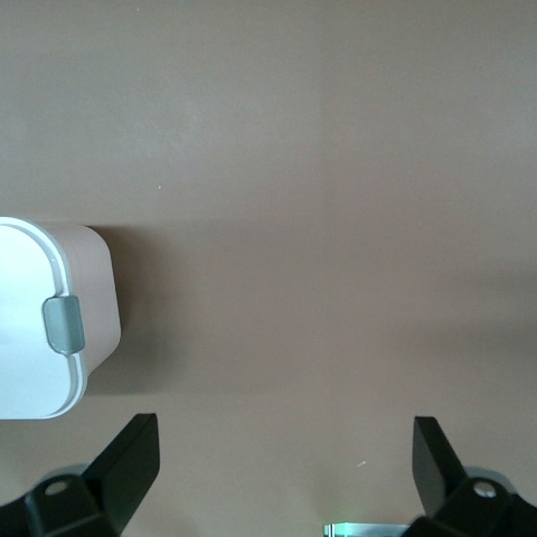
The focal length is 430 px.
Is the lid located on the left relative to the gripper in this image? True or false? -> true
How far in the gripper's pointing direction does the lid lie beyond the fingertips? -> around 305 millimetres
